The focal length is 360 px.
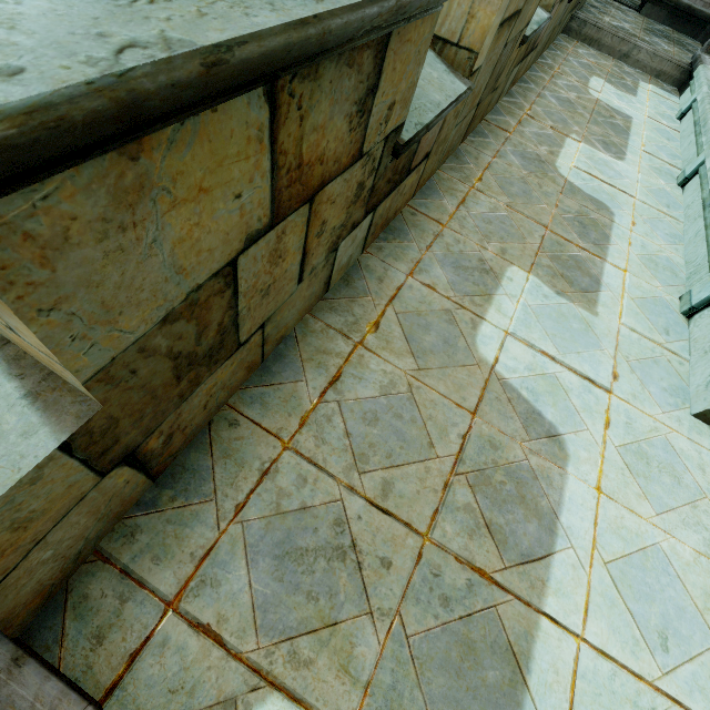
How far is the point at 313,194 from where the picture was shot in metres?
1.69

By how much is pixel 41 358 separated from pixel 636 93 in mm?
11198

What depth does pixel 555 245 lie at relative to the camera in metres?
3.95

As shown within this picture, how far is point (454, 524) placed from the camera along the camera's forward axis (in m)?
2.12

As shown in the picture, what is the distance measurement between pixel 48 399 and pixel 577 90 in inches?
371

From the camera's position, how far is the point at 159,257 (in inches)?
40.9

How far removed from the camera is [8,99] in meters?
0.53

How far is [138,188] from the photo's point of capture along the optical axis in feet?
2.80

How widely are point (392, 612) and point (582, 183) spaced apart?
5.61m

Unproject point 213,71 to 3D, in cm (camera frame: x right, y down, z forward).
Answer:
(-31, -62, 78)

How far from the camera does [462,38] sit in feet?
9.74

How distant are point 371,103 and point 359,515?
215 cm

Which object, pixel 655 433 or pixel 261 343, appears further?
pixel 655 433

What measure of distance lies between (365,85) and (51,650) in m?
2.79

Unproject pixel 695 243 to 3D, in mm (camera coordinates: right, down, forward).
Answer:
(4217, -1383, 4402)

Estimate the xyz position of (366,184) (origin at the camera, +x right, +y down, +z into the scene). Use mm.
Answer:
(75, -1094, 2281)

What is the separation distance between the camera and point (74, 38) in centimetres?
63

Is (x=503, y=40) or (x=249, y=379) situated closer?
(x=249, y=379)

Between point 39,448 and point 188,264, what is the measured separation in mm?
716

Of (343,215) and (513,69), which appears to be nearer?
(343,215)

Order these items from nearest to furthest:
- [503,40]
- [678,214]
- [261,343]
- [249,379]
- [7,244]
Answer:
1. [7,244]
2. [261,343]
3. [249,379]
4. [503,40]
5. [678,214]

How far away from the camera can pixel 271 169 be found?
50.6 inches

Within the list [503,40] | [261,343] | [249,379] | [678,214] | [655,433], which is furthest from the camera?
[678,214]
